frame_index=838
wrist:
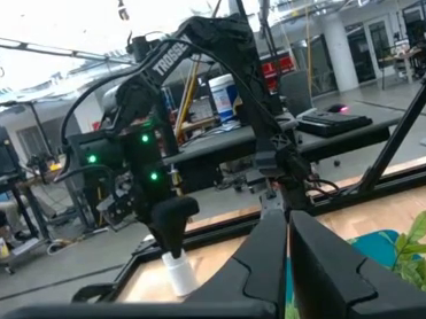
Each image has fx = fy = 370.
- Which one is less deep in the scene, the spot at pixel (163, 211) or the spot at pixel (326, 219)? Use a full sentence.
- Between the spot at pixel (163, 211) and the spot at pixel (326, 219), the lens is nearest to the spot at pixel (163, 211).
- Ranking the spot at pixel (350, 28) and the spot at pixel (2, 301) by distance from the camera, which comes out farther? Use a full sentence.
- Looking at the spot at pixel (350, 28) and the spot at pixel (2, 301), the one further back is the spot at pixel (350, 28).
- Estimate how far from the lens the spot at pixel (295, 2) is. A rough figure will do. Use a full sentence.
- From the viewpoint of this photo, the spot at pixel (295, 2) is 4.3m away.
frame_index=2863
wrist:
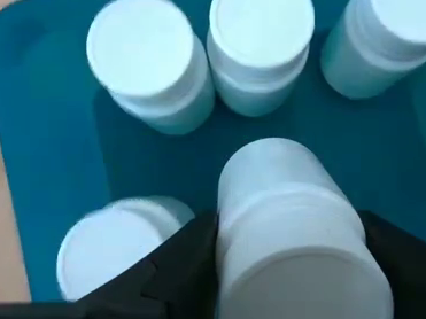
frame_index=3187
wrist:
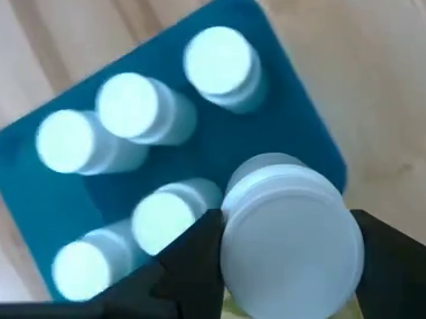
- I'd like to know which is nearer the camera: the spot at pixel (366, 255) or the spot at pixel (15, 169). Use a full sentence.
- Measured from the camera, the closer of the spot at pixel (366, 255) and the spot at pixel (15, 169) is the spot at pixel (366, 255).
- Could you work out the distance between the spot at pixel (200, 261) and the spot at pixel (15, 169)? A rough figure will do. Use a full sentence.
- Measured in 3D, the distance from the spot at pixel (200, 261) to the spot at pixel (15, 169) is 0.2m.
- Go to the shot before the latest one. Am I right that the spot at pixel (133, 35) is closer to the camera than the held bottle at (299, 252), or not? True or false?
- false
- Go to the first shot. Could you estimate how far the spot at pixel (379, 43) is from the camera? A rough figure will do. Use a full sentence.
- The distance from the camera to the spot at pixel (379, 43) is 4.3m.
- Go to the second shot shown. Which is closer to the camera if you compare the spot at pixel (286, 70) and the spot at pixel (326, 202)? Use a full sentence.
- Comparing the spot at pixel (286, 70) and the spot at pixel (326, 202), the smaller distance from the camera belongs to the spot at pixel (326, 202).
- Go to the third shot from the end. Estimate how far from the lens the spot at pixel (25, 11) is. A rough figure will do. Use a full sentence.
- The spot at pixel (25, 11) appears at a camera distance of 4.0m.
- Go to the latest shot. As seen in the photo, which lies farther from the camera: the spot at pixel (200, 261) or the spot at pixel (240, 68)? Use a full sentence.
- Checking the spot at pixel (200, 261) against the spot at pixel (240, 68), the farther from the camera turns out to be the spot at pixel (240, 68).
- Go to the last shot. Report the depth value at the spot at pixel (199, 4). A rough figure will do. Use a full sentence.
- Along the camera's viewing axis, the spot at pixel (199, 4) is 0.3m out.
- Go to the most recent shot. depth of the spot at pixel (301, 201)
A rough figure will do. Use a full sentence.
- Seen from the camera, the spot at pixel (301, 201) lies at a depth of 0.1m.
